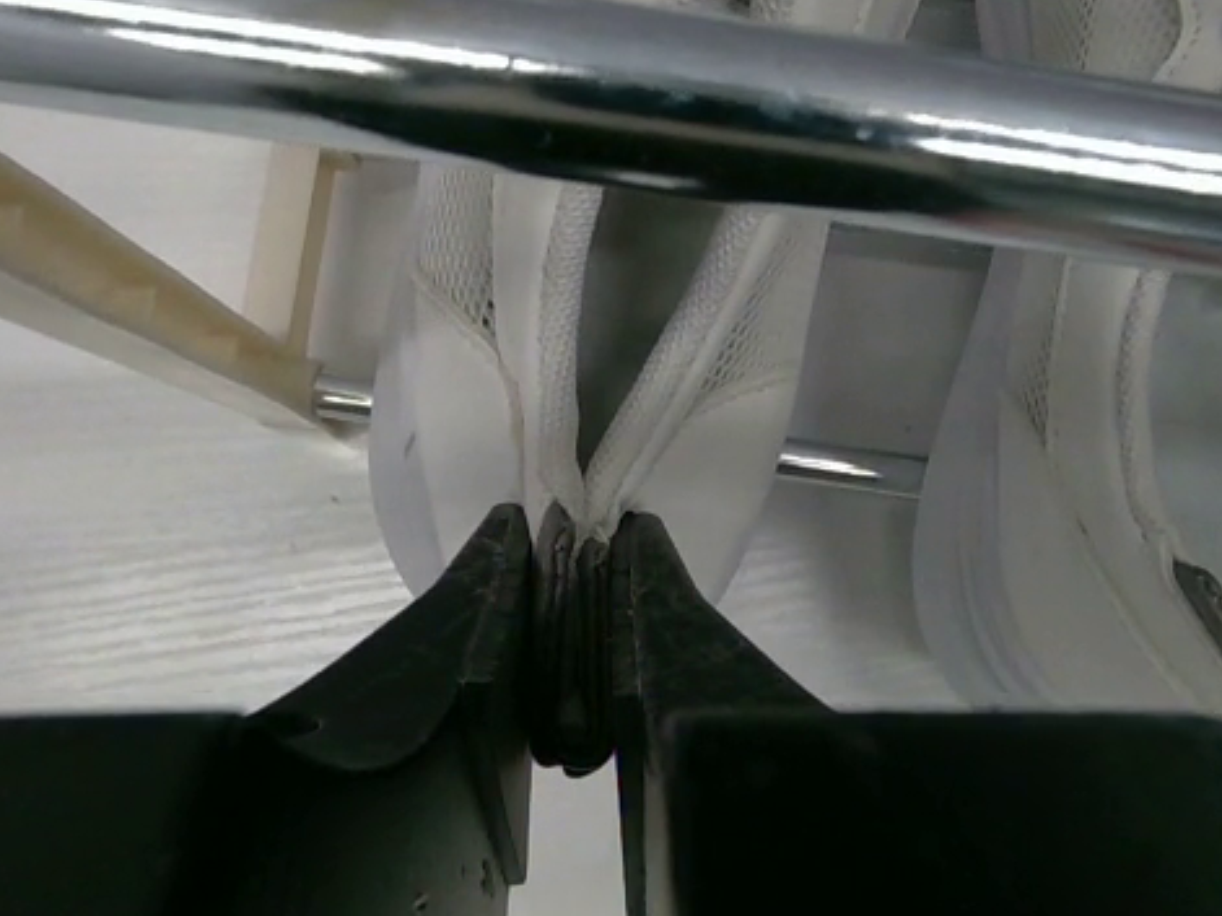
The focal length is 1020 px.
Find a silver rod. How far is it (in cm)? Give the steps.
Pixel: (821, 92)
Endpoints: (598, 183), (624, 4)
Size in pixels = √((624 − 598)² + (183 − 4)²) = 181 px
Physical size ≈ 1.2 cm
Distance from the camera = focal length × physical size ÷ size in pixels = 1020 × 1.2 ÷ 181 = 6.8 cm
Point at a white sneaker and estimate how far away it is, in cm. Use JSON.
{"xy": [444, 432], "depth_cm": 13.9}
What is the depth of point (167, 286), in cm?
14.1
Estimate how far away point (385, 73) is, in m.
0.06
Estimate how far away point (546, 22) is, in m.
0.07
